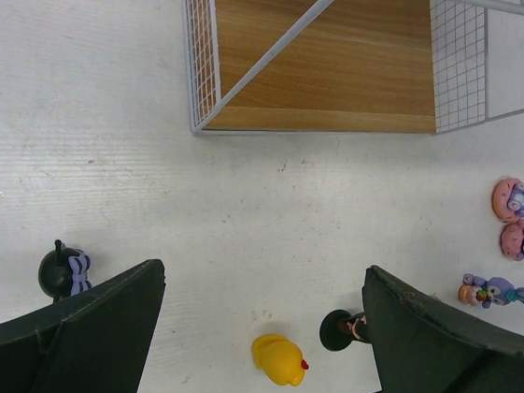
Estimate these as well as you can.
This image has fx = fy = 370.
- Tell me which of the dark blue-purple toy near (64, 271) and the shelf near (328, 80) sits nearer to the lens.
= dark blue-purple toy
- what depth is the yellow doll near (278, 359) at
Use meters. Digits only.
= 0.334
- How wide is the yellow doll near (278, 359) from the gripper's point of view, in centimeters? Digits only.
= 3.7
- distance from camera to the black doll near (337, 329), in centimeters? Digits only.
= 40.8
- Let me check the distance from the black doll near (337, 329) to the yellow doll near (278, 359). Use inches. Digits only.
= 3.9
